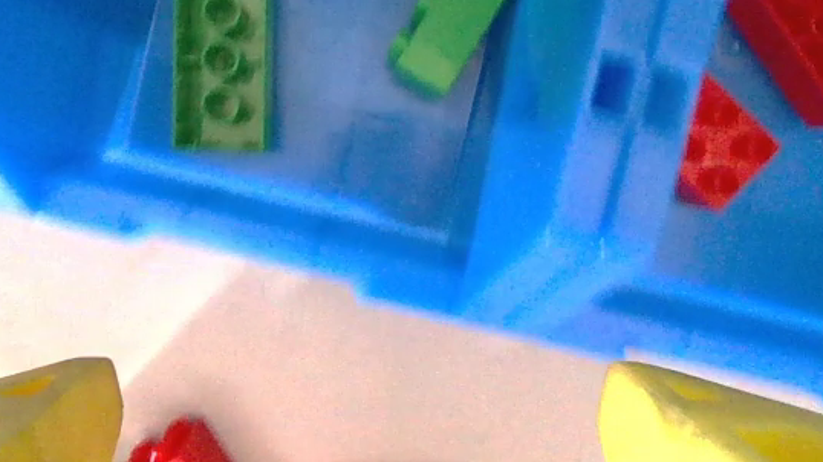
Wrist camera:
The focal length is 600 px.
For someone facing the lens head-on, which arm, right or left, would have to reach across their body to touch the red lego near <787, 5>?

Right

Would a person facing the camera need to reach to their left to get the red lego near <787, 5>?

Yes

